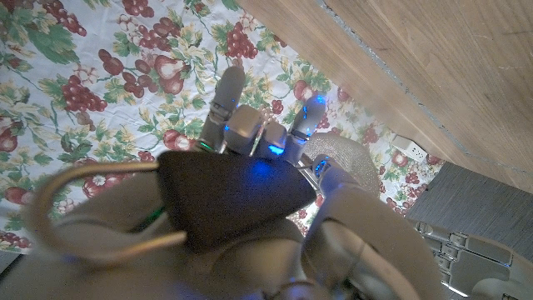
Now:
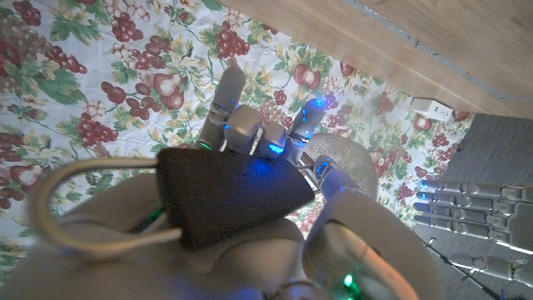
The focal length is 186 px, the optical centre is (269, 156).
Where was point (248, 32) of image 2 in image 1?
[259, 39]
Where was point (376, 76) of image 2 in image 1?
[368, 108]
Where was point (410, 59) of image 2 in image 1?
[399, 102]
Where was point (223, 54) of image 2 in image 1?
[230, 53]
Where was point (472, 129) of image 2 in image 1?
[440, 174]
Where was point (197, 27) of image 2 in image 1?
[210, 21]
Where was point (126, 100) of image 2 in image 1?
[122, 73]
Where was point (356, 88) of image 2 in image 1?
[348, 115]
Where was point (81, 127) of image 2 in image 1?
[67, 89]
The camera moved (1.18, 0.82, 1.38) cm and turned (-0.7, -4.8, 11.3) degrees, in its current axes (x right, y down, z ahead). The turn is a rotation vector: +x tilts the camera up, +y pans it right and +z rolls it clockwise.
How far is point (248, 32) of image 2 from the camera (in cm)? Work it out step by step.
In image 1: (259, 39)
Lens distortion: small, but non-square pixels can throw off triangulation
Estimated depth ≈ 50.7 cm
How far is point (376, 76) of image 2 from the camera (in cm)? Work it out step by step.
In image 1: (368, 108)
Lens distortion: small, but non-square pixels can throw off triangulation
Estimated depth ≈ 63.4 cm
